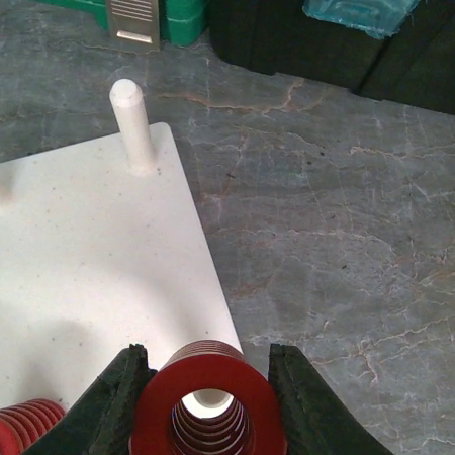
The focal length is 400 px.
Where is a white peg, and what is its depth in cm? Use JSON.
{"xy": [125, 95], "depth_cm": 16.4}
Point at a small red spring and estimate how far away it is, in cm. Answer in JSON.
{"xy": [13, 427], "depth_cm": 13.3}
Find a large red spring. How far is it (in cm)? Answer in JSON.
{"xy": [236, 447], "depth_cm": 8.3}
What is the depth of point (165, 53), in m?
0.26
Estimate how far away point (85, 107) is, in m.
0.24
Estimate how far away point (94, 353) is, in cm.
19.1
